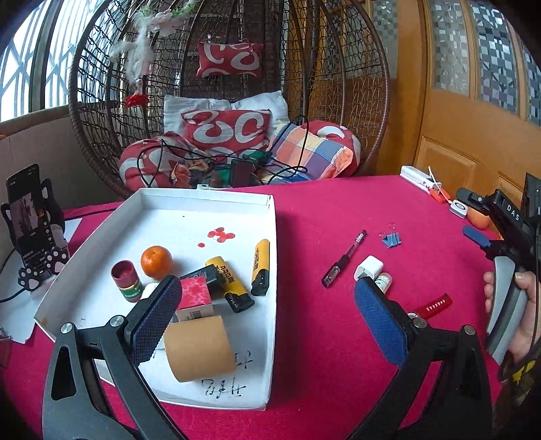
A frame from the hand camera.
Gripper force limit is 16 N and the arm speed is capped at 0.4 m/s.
**Question:** The spot at [120, 244] and the white tray at pixel [101, 233]: distance (centimetres)?
**Answer:** 3.7cm

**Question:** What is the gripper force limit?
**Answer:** 16 N

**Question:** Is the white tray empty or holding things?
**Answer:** The white tray is holding several things.

**Question:** the depth at the white tray at pixel [101, 233] (centimetres)?
**Answer:** 23.0cm

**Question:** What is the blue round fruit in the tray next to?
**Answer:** The round fruit-like object in the tray is orange, not blue, and it is next to a small dark red container.

**Question:** How big is the depth gap between the spot at pixel [125, 280] and the brown tape roll at pixel [199, 348] (centimetres)?
**Answer:** 5.2cm

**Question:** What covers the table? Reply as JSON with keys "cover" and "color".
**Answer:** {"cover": "cloth", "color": "pinkish red"}

**Question:** From where this photo was taken, how far away is the pink box at pixel [195, 294] (centimetres)?
**Answer:** 15.5cm

